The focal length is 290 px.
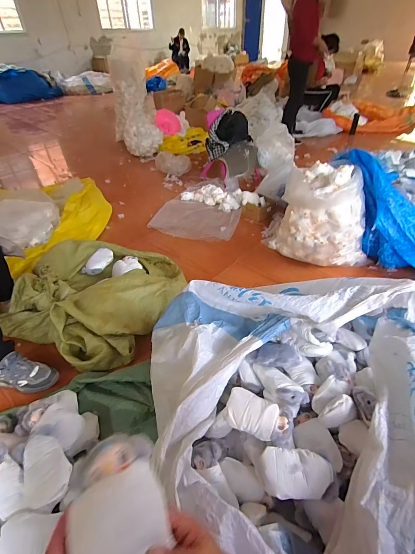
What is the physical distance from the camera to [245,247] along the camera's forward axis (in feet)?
5.419

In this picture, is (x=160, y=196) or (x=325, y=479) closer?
(x=325, y=479)

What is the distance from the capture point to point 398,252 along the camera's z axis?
1.421 metres

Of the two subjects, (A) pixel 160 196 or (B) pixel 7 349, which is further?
(A) pixel 160 196

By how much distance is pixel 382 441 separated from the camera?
0.690 metres

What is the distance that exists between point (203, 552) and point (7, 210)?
1.806 m

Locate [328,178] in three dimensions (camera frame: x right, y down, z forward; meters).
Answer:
(0.567, -0.462, 1.361)

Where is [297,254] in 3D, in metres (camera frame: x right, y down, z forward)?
(0.473, -0.120, 1.538)

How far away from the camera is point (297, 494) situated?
0.683 metres

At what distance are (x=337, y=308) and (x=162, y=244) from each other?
1131mm

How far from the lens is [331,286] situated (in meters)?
1.020

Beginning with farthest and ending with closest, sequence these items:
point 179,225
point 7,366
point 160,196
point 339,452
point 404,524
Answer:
1. point 160,196
2. point 179,225
3. point 7,366
4. point 339,452
5. point 404,524

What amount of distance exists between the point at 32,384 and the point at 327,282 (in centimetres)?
111.3

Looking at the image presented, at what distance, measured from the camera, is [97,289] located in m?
1.223

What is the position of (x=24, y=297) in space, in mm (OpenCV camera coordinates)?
(-732, 81, 1165)

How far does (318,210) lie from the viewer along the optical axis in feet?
4.581

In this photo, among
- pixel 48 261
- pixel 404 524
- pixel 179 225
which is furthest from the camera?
pixel 179 225

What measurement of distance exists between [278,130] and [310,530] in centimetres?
242.4

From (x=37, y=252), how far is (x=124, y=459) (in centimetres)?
144.3

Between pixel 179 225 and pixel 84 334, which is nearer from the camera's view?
pixel 84 334

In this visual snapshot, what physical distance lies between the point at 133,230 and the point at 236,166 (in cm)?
89.0

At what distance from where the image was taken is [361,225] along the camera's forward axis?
1425 millimetres

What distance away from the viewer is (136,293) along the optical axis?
4.064 ft
